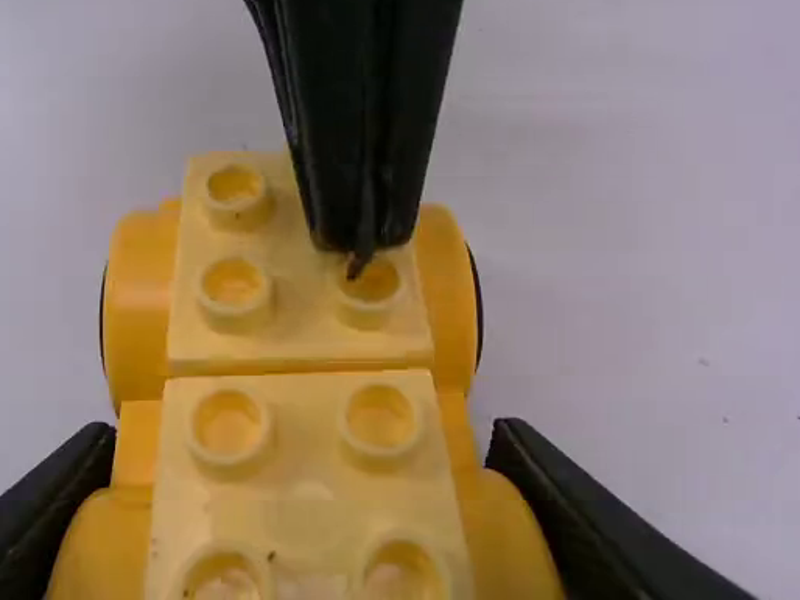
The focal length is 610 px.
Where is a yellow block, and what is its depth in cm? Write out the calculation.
Pixel: (305, 483)
Edges: (156, 484), (453, 484)
Apparent size = 453 − 156 = 297 px
True size ≈ 3.1 cm
Distance from the camera = focal length × true size / apparent size = 610 × 3.1 / 297 = 6.4 cm
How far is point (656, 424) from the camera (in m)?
0.111
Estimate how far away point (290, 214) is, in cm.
8.4
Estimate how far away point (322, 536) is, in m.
0.061
